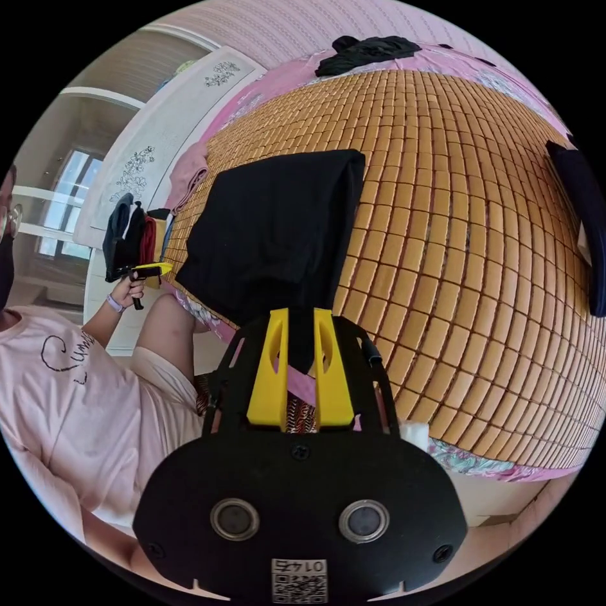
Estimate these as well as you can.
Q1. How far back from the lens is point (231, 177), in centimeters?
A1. 36.2 centimeters

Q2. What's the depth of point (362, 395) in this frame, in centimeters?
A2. 6.3 centimeters

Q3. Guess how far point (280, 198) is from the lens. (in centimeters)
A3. 28.0 centimeters

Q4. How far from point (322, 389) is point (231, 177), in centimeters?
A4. 48.8 centimeters

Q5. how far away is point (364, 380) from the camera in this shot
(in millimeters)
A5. 70 millimeters

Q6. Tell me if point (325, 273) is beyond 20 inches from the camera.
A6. no

